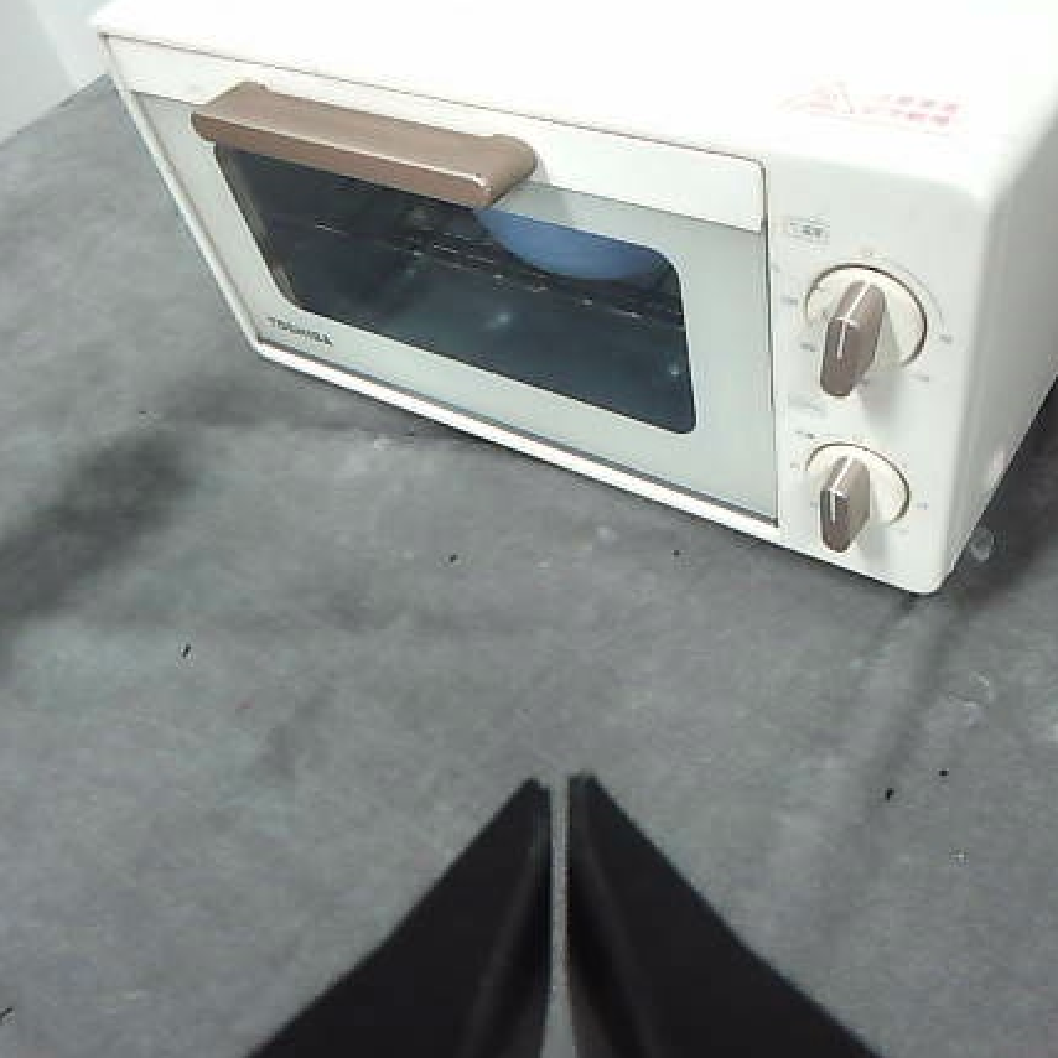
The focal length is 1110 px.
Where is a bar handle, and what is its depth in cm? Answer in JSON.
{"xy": [442, 164], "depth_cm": 36.1}
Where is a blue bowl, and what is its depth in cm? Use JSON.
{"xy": [563, 251], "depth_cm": 39.9}
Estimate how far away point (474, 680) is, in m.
0.46
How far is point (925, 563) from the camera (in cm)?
39.8
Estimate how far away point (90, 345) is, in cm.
64.9
